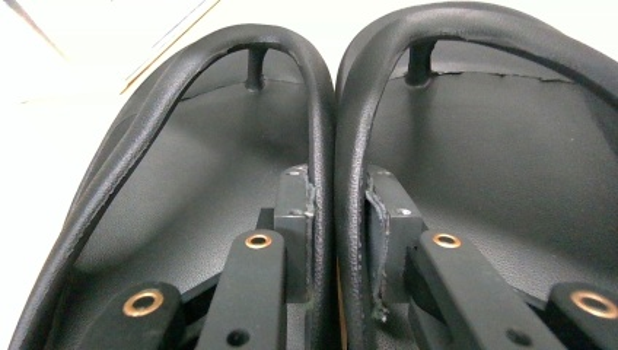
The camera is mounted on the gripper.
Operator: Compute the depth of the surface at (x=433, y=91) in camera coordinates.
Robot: Estimated at 6.8 inches.
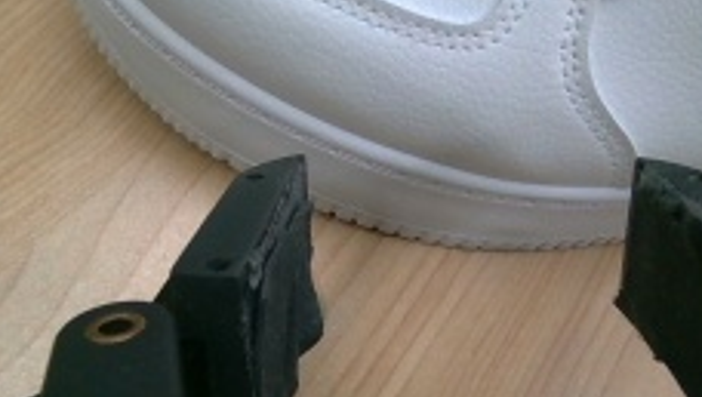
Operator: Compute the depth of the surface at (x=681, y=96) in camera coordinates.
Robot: Estimated at 5.3 inches.
